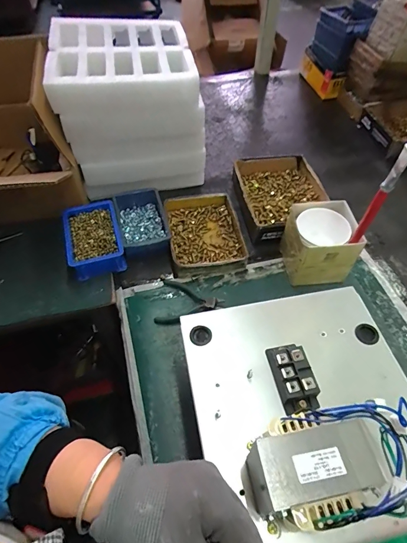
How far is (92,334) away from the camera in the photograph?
1023 millimetres

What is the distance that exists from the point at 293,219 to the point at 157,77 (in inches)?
13.30

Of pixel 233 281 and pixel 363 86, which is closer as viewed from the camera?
pixel 233 281

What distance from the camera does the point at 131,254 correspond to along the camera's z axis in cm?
64.0

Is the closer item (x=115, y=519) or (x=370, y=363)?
(x=115, y=519)

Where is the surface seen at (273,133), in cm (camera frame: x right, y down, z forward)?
(19.7, -38.7, 95.1)

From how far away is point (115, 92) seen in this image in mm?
554

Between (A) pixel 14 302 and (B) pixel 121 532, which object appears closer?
(B) pixel 121 532

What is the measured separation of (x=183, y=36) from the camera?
70.4 centimetres

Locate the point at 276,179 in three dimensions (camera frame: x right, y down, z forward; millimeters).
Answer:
(171, -216, 796)

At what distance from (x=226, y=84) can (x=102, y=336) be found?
35.16 inches

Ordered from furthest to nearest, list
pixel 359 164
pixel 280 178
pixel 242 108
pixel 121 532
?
pixel 242 108 → pixel 359 164 → pixel 280 178 → pixel 121 532

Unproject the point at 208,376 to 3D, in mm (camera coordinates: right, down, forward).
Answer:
(6, 128, 415)

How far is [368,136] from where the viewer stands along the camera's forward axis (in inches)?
37.95

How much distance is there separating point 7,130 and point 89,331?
0.572m

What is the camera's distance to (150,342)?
0.571m

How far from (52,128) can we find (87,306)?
1.062 ft

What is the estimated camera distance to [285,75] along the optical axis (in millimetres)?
1166

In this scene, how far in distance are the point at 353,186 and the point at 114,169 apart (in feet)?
1.869

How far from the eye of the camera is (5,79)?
673 millimetres

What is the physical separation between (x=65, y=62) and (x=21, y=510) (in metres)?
0.688

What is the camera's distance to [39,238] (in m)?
0.687

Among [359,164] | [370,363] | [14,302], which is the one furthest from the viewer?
[359,164]
